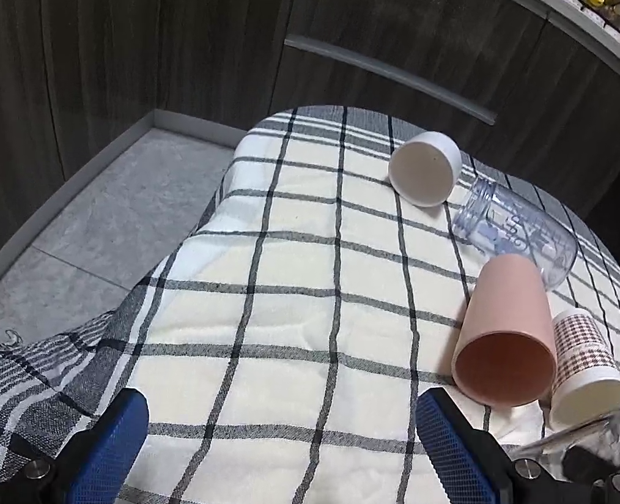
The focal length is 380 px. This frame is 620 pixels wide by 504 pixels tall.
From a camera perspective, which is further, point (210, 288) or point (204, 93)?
point (204, 93)

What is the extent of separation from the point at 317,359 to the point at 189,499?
113 millimetres

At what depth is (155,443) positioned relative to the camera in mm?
161

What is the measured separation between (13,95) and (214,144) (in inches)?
27.92

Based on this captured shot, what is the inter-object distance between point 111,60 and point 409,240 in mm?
875

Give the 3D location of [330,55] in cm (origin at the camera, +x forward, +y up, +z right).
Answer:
(87.9, 50.9, 6.0)

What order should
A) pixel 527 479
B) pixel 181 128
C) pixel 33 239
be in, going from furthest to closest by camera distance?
pixel 181 128
pixel 33 239
pixel 527 479

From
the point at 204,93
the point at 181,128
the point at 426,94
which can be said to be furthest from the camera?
the point at 181,128

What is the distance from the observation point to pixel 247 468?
0.168m

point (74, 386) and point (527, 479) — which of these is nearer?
point (527, 479)

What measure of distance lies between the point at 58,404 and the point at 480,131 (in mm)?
1039

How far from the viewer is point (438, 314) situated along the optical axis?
27.7 cm

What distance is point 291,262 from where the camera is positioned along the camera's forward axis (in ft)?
0.890

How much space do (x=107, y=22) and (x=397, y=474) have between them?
0.996 m

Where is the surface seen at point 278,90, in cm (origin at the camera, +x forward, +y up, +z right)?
(98.0, 45.4, -8.1)

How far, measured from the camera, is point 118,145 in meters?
0.990

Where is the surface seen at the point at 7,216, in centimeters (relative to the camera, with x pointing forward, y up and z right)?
(61.4, 9.8, -64.4)

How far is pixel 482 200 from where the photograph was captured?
1.034 ft

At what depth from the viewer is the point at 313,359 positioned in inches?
8.76

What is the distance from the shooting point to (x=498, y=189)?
32.0cm

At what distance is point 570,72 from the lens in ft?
2.288

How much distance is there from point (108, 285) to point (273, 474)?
719 millimetres

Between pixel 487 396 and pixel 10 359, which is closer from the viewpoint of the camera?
pixel 10 359
